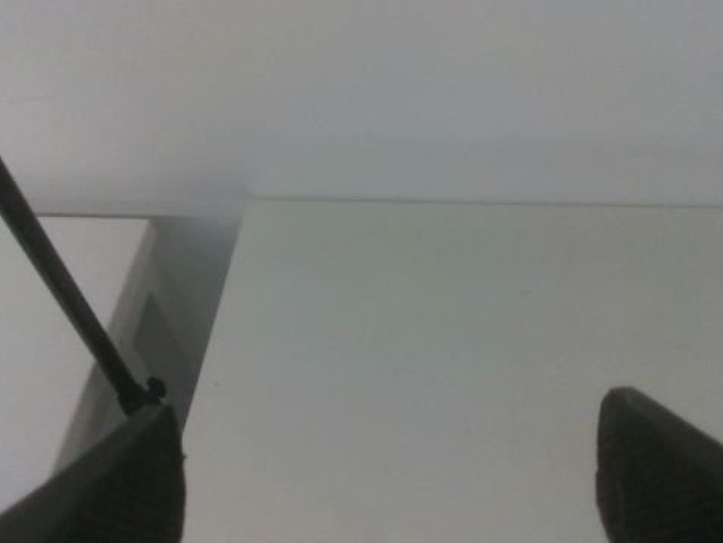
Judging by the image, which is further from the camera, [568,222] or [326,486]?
[568,222]

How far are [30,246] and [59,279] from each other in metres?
0.051

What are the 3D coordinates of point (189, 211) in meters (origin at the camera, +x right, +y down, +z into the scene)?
(-0.193, -0.067, 0.767)

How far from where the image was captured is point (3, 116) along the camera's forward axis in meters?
0.683

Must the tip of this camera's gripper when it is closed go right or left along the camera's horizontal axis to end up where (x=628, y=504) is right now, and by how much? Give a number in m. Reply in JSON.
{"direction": "right", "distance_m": 0.035}

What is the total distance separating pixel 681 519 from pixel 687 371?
53.5cm

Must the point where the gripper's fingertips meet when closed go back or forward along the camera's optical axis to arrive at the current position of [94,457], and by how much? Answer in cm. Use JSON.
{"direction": "back", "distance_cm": 2.2}

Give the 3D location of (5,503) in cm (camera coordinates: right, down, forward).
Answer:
(-27.4, 17.8, 53.3)

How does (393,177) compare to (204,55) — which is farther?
(393,177)

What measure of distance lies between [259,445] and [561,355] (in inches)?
10.52

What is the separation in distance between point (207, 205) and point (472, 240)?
0.963ft

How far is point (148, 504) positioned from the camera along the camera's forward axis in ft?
0.339

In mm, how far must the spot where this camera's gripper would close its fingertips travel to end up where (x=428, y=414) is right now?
457

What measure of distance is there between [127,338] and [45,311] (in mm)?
83

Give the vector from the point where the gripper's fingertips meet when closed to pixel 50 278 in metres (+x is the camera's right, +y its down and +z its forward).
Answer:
(-0.221, -0.026, 0.359)

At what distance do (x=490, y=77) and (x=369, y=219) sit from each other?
0.640 ft

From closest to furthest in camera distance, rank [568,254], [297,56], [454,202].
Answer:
[297,56] → [568,254] → [454,202]

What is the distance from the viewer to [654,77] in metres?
0.571

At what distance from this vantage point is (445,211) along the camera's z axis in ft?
2.319

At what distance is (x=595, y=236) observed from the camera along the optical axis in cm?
67.0

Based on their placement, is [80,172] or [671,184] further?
[80,172]

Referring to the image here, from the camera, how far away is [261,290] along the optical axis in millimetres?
663

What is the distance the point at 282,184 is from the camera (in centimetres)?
71.9

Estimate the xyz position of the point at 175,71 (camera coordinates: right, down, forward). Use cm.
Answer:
(-16.7, -17.9, 61.8)

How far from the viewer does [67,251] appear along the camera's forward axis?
706 mm

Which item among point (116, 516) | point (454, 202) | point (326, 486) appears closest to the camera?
point (116, 516)

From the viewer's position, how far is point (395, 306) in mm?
636
